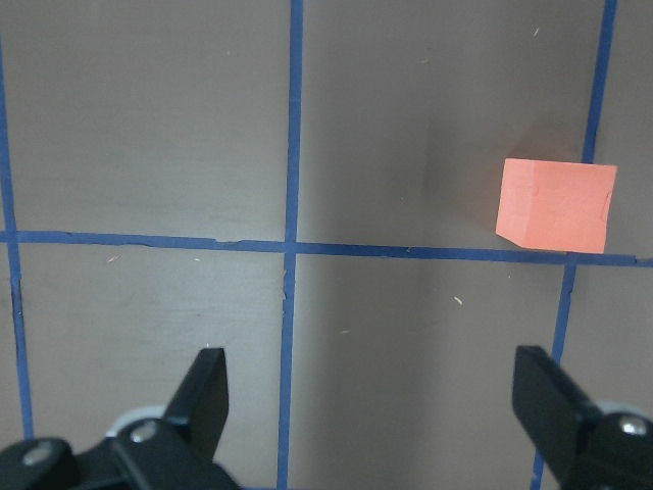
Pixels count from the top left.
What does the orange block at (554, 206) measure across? I'd say 7.8cm.
